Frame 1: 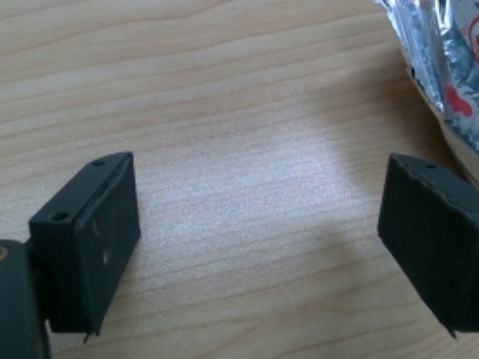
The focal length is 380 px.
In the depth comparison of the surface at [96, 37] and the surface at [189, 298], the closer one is the surface at [189, 298].
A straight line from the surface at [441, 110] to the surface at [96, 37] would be 11.6 cm long.
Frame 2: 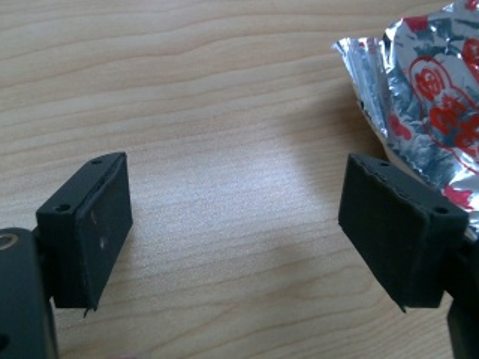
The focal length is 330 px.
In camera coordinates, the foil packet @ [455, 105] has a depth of 16.3 cm.
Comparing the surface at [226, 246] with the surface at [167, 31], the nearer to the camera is the surface at [226, 246].
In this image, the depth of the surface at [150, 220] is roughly 11.5 cm.
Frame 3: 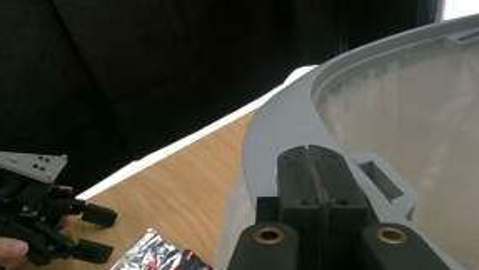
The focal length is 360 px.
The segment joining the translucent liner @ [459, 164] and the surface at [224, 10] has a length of 124.5 cm.
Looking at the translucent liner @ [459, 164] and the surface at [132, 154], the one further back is the surface at [132, 154].
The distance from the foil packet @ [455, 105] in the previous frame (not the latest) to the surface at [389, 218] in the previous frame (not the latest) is 11.7 cm.
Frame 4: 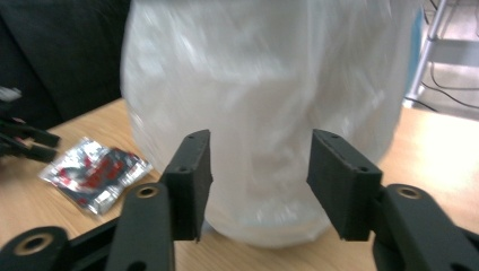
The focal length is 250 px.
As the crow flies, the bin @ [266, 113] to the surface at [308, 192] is 7.8 cm.
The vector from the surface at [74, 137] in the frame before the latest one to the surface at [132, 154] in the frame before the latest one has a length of 20.9 cm.
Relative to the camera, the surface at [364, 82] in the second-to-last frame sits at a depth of 20.5 cm.
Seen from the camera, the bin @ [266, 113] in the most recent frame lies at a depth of 14.1 cm.
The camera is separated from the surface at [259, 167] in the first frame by 12.2 cm.
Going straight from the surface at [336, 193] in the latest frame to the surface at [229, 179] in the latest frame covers 8.8 cm.
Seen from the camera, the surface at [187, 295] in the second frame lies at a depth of 10.8 cm.
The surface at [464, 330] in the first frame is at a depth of 7.3 cm.
